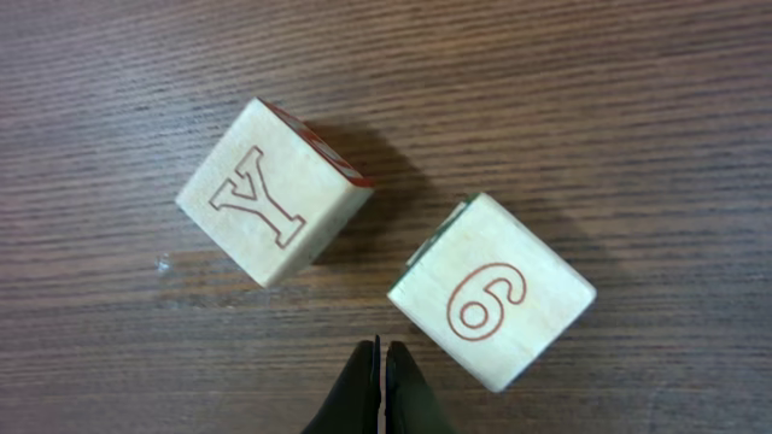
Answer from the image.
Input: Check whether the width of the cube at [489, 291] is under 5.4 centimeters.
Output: Yes.
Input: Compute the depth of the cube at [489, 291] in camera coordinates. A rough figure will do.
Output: 8 centimeters.
